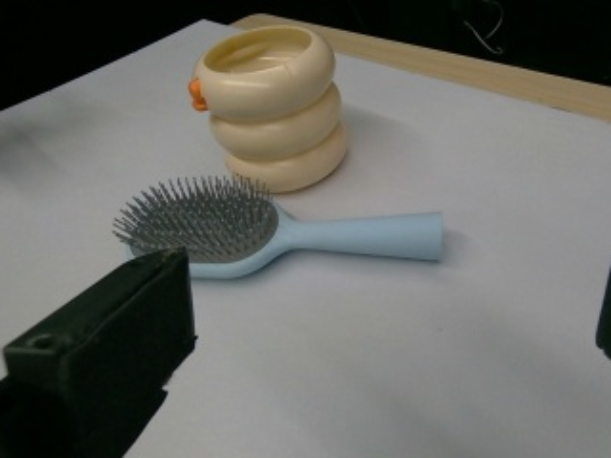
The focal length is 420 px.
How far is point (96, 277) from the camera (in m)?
0.30
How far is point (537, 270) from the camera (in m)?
0.25
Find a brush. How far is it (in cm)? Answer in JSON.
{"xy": [214, 214], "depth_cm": 28.6}
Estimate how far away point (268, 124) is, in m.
0.29
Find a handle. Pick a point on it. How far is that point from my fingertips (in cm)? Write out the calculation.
Where the fingertips would meet: pixel (385, 253), depth: about 11.2 cm
Handle: pixel (400, 235), depth: about 25.6 cm
Forward = object depth - fingertip depth = 25.6 - 11.2 = 14.4 cm
Right of the fingertips: about 2.0 cm
Down from the fingertips: about -0.2 cm
Straight-line distance = sqrt(forward^2 + right^2 + down^2) = sqrt(14.4^2 + 2.0^2 + (-0.2)^2) = 14.5 cm
